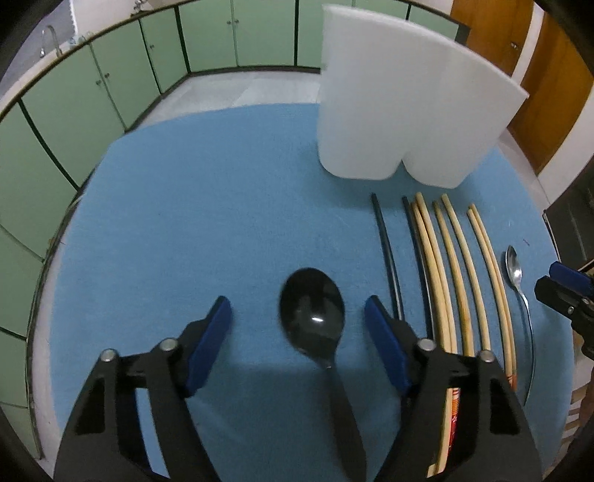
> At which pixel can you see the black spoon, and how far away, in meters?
column 312, row 319, 0.104 metres
